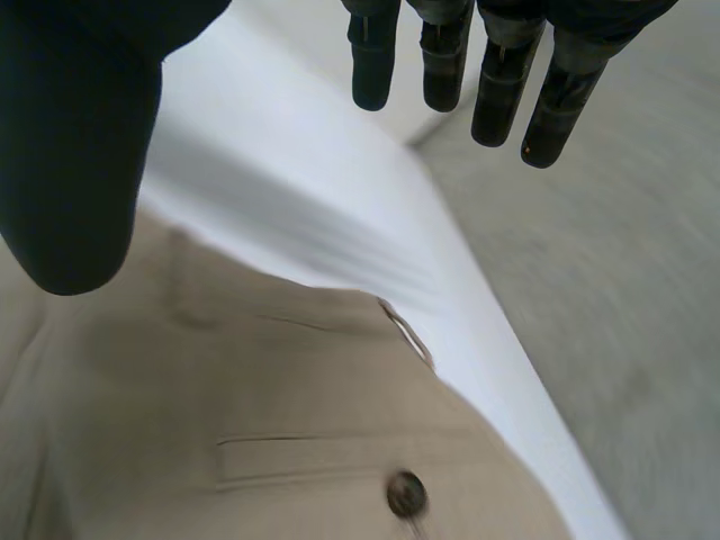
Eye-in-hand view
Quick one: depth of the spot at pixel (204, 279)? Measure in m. 0.268 meters
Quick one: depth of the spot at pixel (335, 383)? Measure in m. 0.295 meters
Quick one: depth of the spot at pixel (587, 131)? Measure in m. 0.687 meters
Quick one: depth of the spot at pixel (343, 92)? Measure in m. 0.750 meters
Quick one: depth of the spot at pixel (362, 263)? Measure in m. 0.436 meters
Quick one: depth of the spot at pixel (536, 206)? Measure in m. 0.713 meters
